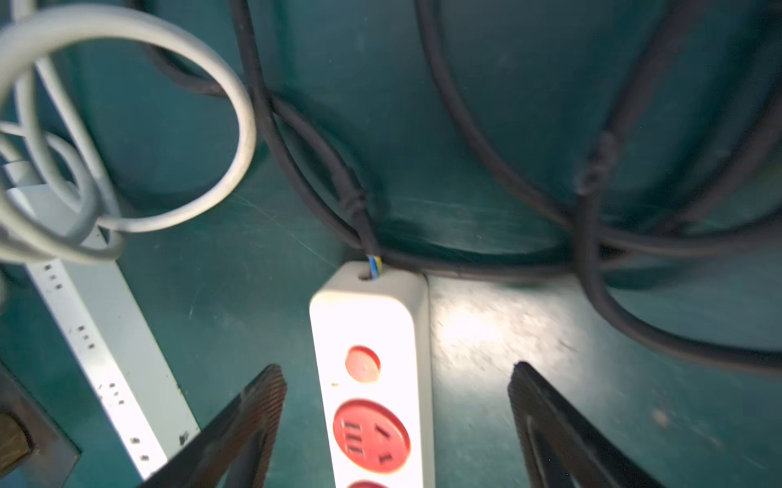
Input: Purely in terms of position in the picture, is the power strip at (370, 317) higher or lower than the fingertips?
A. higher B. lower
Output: A
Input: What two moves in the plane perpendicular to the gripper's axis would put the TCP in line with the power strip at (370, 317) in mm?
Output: Left 9 millimetres, up 13 millimetres
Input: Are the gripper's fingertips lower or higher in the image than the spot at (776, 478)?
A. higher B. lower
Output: A
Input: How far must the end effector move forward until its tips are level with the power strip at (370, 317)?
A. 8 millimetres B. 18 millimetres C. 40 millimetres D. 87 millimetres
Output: B
